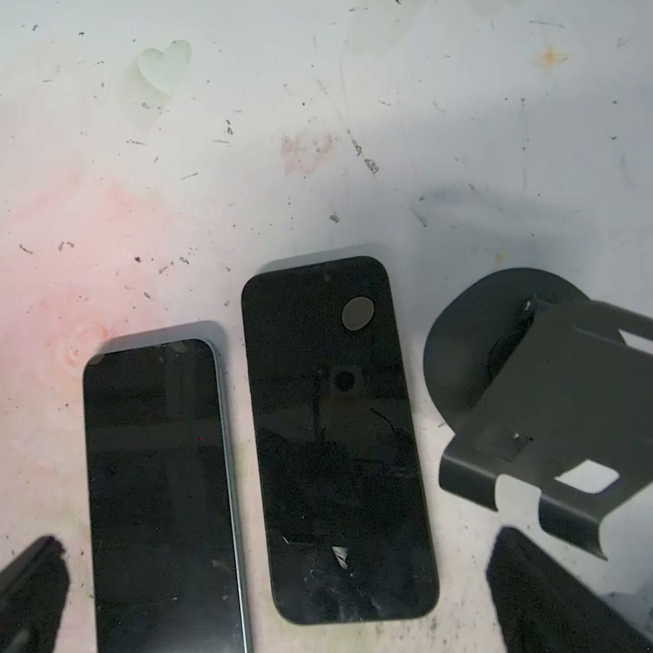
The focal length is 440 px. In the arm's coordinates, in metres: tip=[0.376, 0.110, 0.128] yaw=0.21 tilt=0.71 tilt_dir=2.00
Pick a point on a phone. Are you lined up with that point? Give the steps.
Phone: pixel (352, 566)
Where the gripper would land if it went straight down: (311, 480)
Offset right in the image ≈ 0.016 m
Offset up in the image ≈ -0.033 m
Image right, in the arm's axes = (cos(yaw), sin(yaw)) = (cos(0.21), sin(0.21)) = (0.978, 0.208)
Image up, in the arm's axes = (-sin(yaw), cos(yaw)) = (-0.208, 0.978)
Move = offset right × image right + offset up × image up = 0.016 × (0.978, 0.208) + (-0.033) × (-0.208, 0.978) = (0.023, -0.029) m
New position = tip + move = (0.376, 0.110) + (0.023, -0.029) = (0.399, 0.081) m
Distance to move = √(0.023² + (-0.029)²) = 0.037 m
Lined up (within 0.02 m)? 0.037 ≥ 0.02, so no
